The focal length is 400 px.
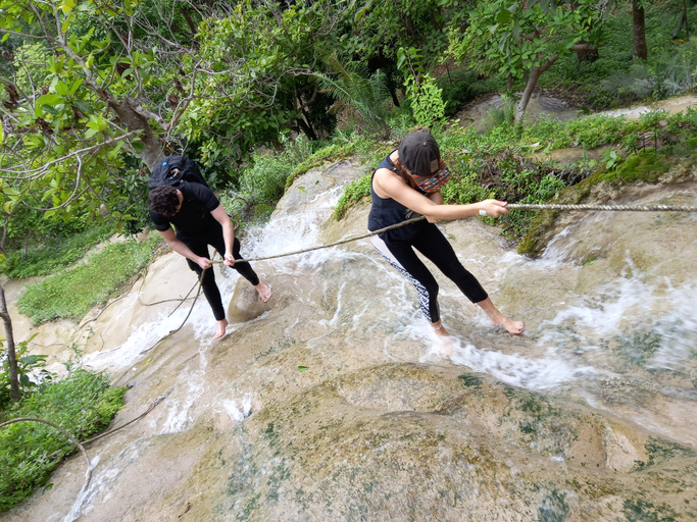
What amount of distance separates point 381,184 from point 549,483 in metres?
1.72

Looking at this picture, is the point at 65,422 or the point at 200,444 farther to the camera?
the point at 65,422

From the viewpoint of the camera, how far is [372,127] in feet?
27.2

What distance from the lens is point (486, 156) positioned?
17.2 ft

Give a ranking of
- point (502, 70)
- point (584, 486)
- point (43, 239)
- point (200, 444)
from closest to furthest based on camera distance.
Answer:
point (584, 486) → point (200, 444) → point (502, 70) → point (43, 239)

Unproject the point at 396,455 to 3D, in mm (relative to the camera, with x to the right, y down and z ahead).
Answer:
(228, 931, 1943)

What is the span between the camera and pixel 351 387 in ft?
9.03

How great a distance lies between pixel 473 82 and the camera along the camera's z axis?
10.7 m

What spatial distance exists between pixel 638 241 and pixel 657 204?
1.70ft

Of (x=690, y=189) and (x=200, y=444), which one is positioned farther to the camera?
(x=690, y=189)

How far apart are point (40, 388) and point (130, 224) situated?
4541 mm

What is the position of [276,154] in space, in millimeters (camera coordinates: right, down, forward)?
(-1696, -2484, 9375)

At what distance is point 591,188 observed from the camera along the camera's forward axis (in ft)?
13.2

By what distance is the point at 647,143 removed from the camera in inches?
168

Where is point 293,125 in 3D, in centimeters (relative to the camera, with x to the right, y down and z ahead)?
(-132, -323, 961)

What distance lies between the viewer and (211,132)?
802cm

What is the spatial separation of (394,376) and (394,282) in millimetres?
1613

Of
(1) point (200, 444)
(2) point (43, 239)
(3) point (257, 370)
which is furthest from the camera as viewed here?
(2) point (43, 239)

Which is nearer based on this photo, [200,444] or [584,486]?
[584,486]

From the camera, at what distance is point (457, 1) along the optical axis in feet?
26.5

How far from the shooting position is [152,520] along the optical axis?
87.3 inches

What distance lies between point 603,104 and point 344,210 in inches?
254

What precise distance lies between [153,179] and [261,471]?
2.70 m
